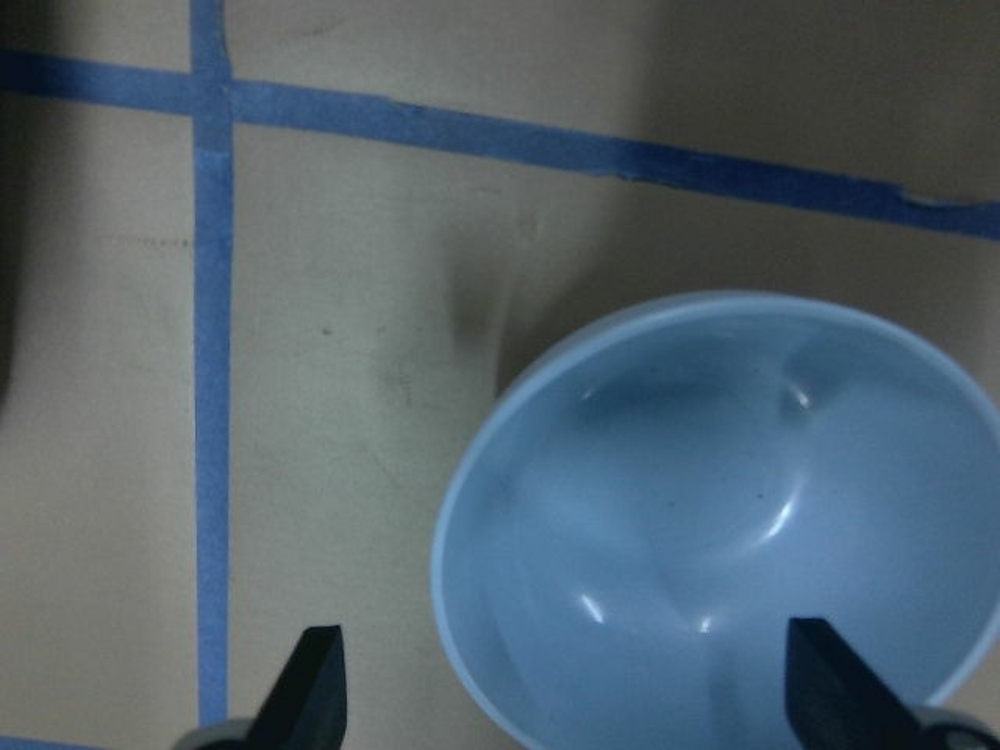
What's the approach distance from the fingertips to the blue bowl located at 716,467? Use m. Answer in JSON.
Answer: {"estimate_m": 0.052}
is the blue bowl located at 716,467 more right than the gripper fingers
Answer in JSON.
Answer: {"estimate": true}
